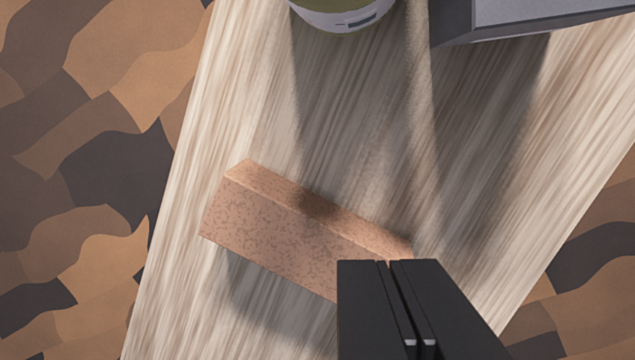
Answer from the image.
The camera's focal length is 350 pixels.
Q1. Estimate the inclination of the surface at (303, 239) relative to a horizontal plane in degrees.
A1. 0 degrees

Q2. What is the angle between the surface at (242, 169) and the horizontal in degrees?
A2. 90 degrees

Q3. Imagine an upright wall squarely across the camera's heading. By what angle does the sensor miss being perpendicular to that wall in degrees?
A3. 18 degrees

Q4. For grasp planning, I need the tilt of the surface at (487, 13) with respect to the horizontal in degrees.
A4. 0 degrees

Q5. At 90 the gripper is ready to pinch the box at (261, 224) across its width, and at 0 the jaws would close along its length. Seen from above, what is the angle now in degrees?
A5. 27 degrees

